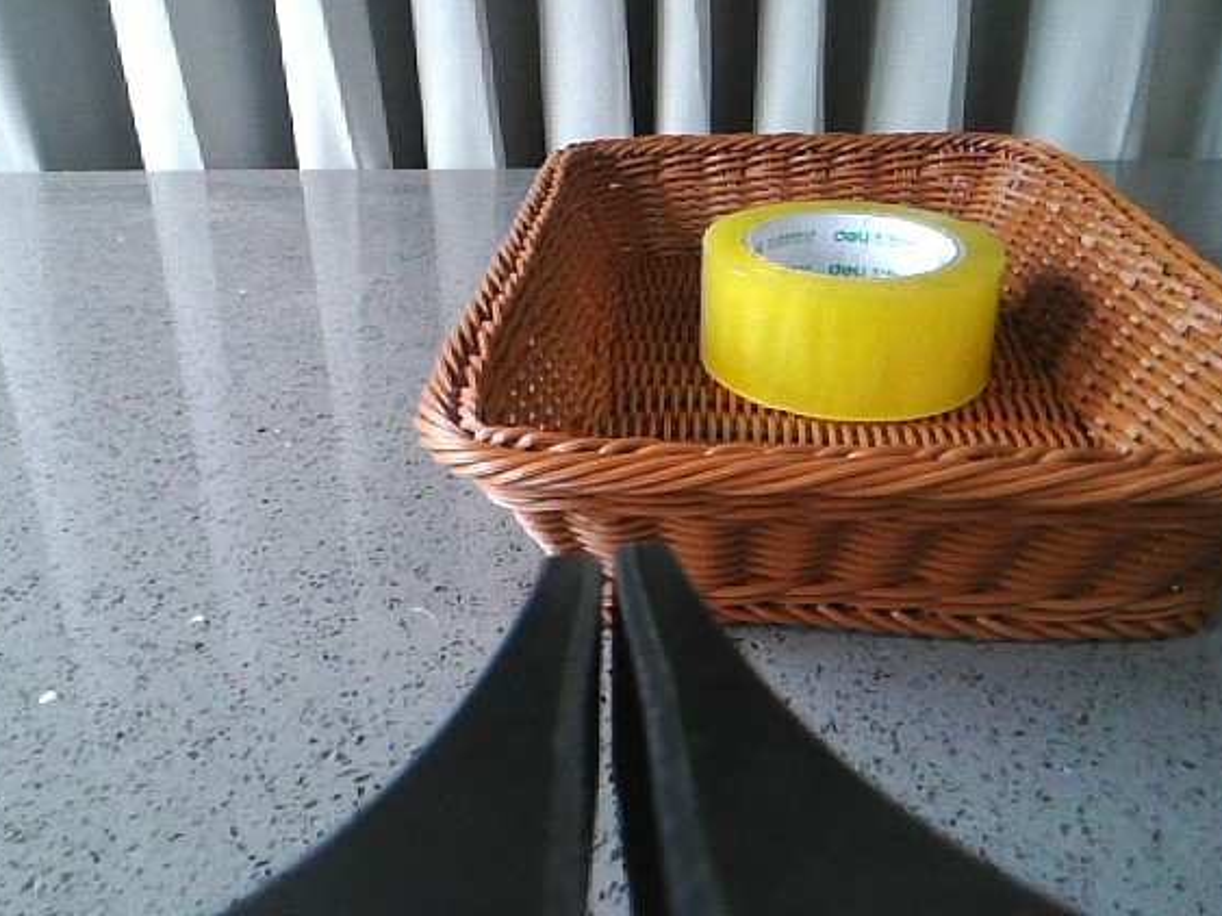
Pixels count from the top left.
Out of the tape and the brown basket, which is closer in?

the brown basket

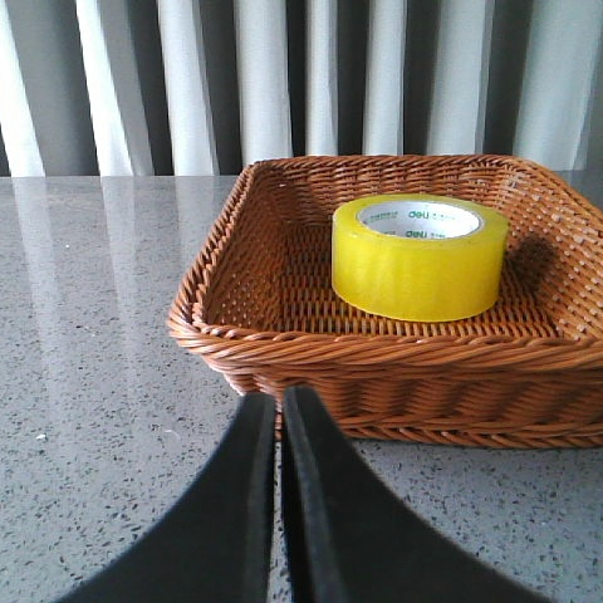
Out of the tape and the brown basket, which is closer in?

the brown basket

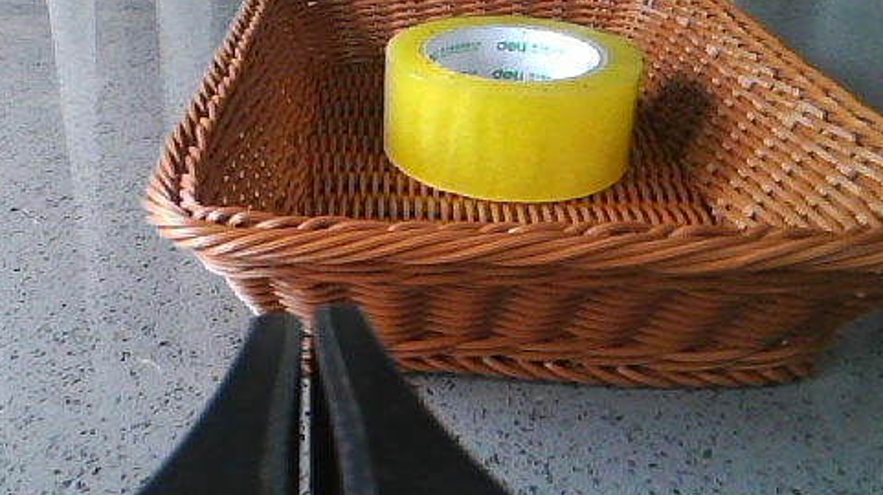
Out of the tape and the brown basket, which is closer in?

the brown basket

